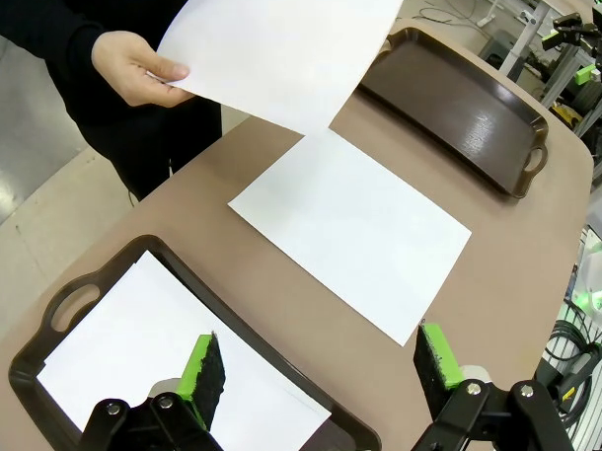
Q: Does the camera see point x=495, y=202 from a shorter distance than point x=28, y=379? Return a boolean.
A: False
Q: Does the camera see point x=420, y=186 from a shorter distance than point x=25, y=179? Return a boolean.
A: True
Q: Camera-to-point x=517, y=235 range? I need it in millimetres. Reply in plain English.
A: Point x=517, y=235 is at a depth of 521 millimeters.
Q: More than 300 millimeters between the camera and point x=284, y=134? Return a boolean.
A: True
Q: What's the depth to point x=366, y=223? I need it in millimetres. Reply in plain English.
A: Point x=366, y=223 sits 493 millimeters from the camera.
